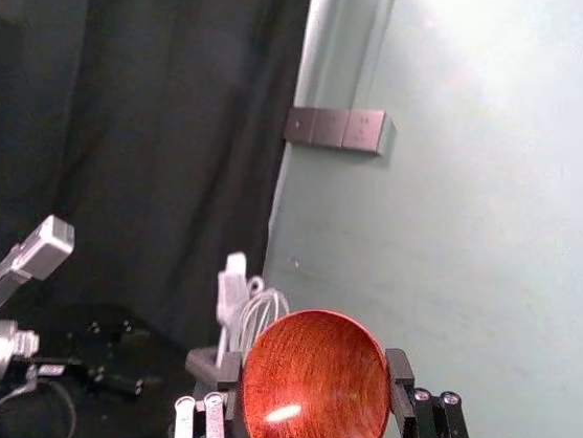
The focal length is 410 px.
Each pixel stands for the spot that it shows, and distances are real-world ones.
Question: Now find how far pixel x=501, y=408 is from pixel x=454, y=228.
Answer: 13.0 inches.

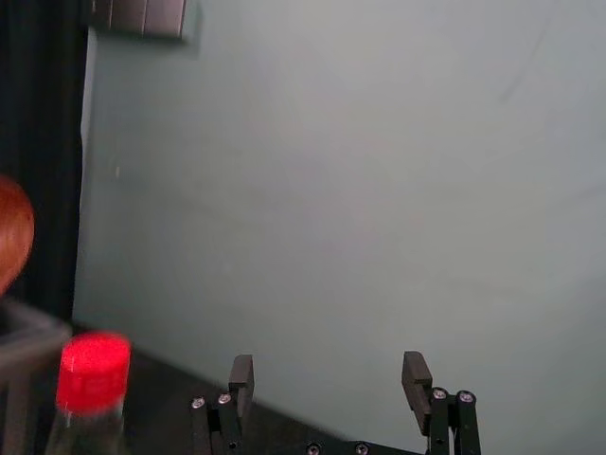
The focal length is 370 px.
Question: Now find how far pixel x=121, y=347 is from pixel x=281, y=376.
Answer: 24.6 inches.

